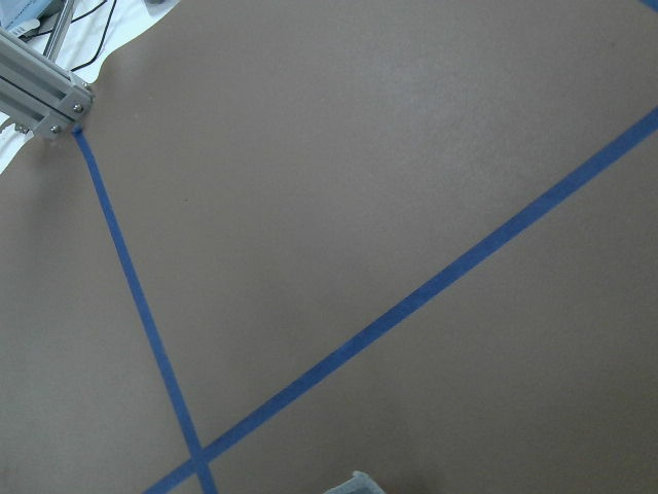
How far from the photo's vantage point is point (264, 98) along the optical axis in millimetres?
393

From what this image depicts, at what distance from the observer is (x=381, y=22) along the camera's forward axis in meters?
0.364

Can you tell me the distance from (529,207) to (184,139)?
0.292 metres

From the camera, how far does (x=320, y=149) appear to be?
35.4 cm

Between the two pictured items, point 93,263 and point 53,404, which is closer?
point 53,404

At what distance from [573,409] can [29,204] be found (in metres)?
0.516

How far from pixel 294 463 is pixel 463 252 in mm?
165

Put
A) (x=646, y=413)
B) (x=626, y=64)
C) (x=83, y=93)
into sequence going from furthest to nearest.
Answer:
(x=83, y=93) > (x=626, y=64) > (x=646, y=413)

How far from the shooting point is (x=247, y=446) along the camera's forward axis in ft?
1.006

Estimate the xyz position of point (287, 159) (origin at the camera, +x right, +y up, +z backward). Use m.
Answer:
(-0.032, 0.066, -0.364)

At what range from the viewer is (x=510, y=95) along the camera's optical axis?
11.93 inches

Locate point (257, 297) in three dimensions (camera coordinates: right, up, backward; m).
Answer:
(-0.051, -0.037, -0.338)

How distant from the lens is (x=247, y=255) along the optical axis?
35.3 cm

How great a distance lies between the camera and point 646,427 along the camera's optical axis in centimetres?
22.4

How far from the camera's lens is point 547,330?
254mm

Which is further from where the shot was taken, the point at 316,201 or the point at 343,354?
the point at 316,201

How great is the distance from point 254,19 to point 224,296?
0.834ft

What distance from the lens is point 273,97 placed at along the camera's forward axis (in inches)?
15.30

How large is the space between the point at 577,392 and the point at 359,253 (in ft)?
0.481

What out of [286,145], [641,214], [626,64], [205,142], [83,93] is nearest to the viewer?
[641,214]

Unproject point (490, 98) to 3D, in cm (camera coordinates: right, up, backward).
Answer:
(10.5, 9.5, -30.8)

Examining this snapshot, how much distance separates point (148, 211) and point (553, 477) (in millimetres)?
352
